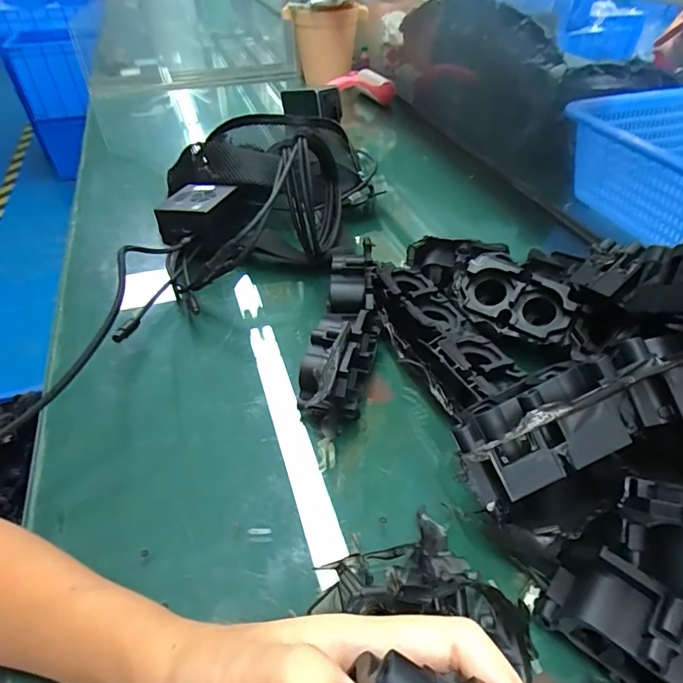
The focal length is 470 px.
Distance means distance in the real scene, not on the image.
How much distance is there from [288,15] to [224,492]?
38.83 inches

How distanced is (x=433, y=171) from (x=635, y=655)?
0.969m

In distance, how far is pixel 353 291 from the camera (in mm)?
452

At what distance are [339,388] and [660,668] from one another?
0.778 ft

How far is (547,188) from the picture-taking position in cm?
66.8

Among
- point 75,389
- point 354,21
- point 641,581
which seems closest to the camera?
point 641,581

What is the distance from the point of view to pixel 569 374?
0.912ft

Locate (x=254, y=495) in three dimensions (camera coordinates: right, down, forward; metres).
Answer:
(-0.062, 0.110, 0.338)

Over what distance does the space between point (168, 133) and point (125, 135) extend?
9.6 cm

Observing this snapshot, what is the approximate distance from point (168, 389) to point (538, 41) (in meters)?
0.767

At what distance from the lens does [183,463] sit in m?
0.358

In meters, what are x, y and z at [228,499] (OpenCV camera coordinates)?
(-0.080, 0.112, 0.336)

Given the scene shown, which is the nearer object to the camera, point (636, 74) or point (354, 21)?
point (636, 74)

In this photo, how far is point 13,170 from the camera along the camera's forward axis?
221.3 cm

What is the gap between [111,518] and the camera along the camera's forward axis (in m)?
0.329

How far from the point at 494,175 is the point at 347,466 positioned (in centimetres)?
60.7

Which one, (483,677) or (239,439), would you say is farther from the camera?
(239,439)

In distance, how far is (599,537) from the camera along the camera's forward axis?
0.902ft

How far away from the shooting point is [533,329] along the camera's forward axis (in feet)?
1.373

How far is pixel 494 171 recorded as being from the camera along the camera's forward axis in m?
0.781

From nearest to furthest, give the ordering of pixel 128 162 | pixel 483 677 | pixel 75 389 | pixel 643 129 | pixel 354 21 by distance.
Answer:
1. pixel 483 677
2. pixel 75 389
3. pixel 643 129
4. pixel 354 21
5. pixel 128 162

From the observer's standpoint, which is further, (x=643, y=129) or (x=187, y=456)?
(x=643, y=129)

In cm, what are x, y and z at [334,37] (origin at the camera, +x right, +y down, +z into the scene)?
(-1.4, -62.6, 97.6)
